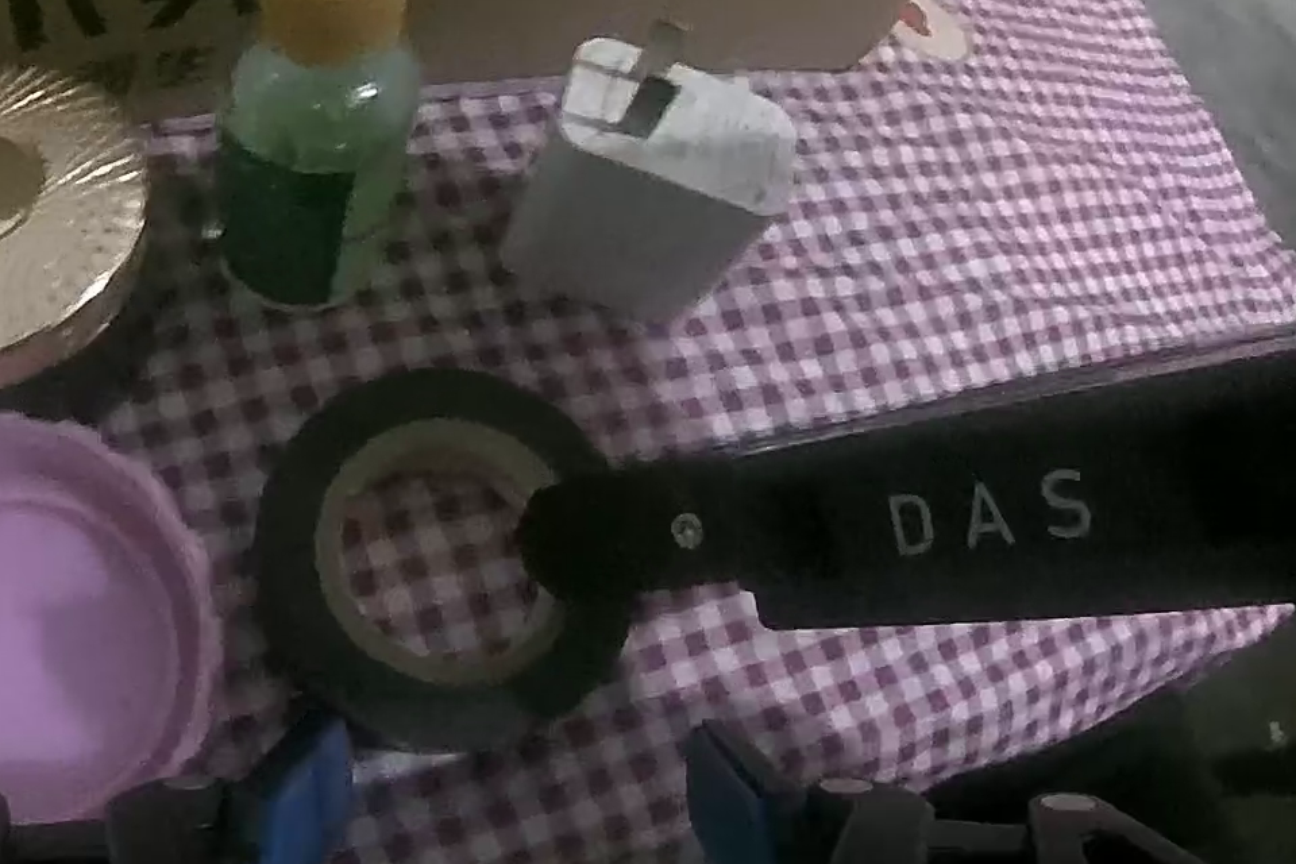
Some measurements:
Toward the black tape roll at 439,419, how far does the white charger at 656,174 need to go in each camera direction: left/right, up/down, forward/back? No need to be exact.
4cm left / 4cm down / 1cm forward
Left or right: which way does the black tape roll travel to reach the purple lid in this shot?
left
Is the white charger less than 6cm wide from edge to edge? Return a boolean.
true
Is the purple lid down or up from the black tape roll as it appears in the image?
down
